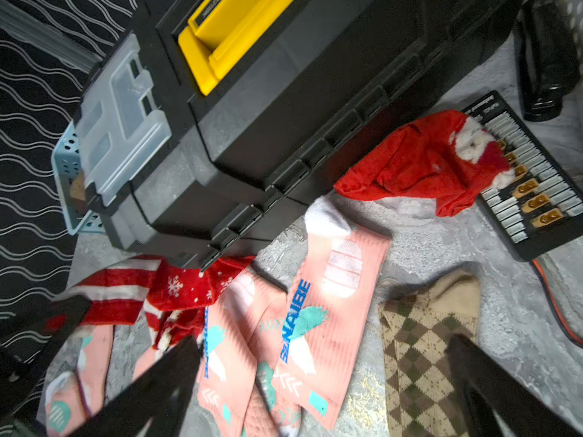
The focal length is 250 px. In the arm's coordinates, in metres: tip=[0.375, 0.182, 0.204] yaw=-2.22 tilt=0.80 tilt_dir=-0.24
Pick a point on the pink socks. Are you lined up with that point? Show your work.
Pink socks: pixel (320, 310)
Spot straight below the gripper: (395, 307)
Offset right in the image: about -0.082 m
Offset up in the image: about -0.007 m
Image right, in the arm's axes = (cos(yaw), sin(yaw)) = (cos(-2.22), sin(-2.22)) = (-0.605, -0.797)
Image up, in the arm's axes = (-sin(yaw), cos(yaw)) = (0.797, -0.605)
Move = offset right * image right + offset up * image up = -0.082 * (-0.605, -0.797) + (-0.007) * (0.797, -0.605) = (0.044, 0.070) m
Goal = tip + move = (0.375, 0.182) + (0.044, 0.070) = (0.419, 0.252) m
Distance to move = sqrt(0.044^2 + 0.070^2) = 0.083 m
Lined up (within 0.02 m)? 0.083 >= 0.02, so no
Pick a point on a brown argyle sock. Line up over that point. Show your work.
Brown argyle sock: pixel (418, 337)
Spot straight below the gripper: (395, 307)
Offset right in the image: about 0.019 m
Offset up in the image: about -0.027 m
Image right, in the arm's axes = (cos(yaw), sin(yaw)) = (cos(-2.22), sin(-2.22)) = (-0.605, -0.797)
Image up, in the arm's axes = (-sin(yaw), cos(yaw)) = (0.797, -0.605)
Move = offset right * image right + offset up * image up = 0.019 * (-0.605, -0.797) + (-0.027) * (0.797, -0.605) = (-0.033, 0.001) m
Goal = tip + move = (0.375, 0.182) + (-0.033, 0.001) = (0.342, 0.183) m
Distance to move = sqrt((-0.033)^2 + 0.001^2) = 0.033 m
Lined up to begin with (within 0.02 m)? 0.033 >= 0.02, so no
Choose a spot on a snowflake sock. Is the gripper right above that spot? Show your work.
Snowflake sock: pixel (187, 287)
Spot straight below the gripper: (395, 307)
Offset right in the image: about -0.238 m
Offset up in the image: about 0.014 m
Image right, in the arm's axes = (cos(yaw), sin(yaw)) = (cos(-2.22), sin(-2.22)) = (-0.605, -0.797)
Image up, in the arm's axes = (-sin(yaw), cos(yaw)) = (0.797, -0.605)
Move = offset right * image right + offset up * image up = -0.238 * (-0.605, -0.797) + 0.014 * (0.797, -0.605) = (0.155, 0.181) m
Goal = tip + move = (0.375, 0.182) + (0.155, 0.181) = (0.530, 0.363) m
Distance to move = sqrt(0.155^2 + 0.181^2) = 0.238 m
Lined up (within 0.02 m)? 0.238 >= 0.02, so no
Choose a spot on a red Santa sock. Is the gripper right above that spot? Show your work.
Red Santa sock: pixel (418, 161)
Spot straight below the gripper: (395, 307)
Offset right in the image: about 0.034 m
Offset up in the image: about 0.126 m
Image right, in the arm's axes = (cos(yaw), sin(yaw)) = (cos(-2.22), sin(-2.22)) = (-0.605, -0.797)
Image up, in the arm's axes = (-sin(yaw), cos(yaw)) = (0.797, -0.605)
Move = offset right * image right + offset up * image up = 0.034 * (-0.605, -0.797) + 0.126 * (0.797, -0.605) = (0.080, -0.103) m
Goal = tip + move = (0.375, 0.182) + (0.080, -0.103) = (0.455, 0.079) m
Distance to move = sqrt(0.080^2 + (-0.103)^2) = 0.130 m
Lined up (within 0.02 m)? 0.130 >= 0.02, so no
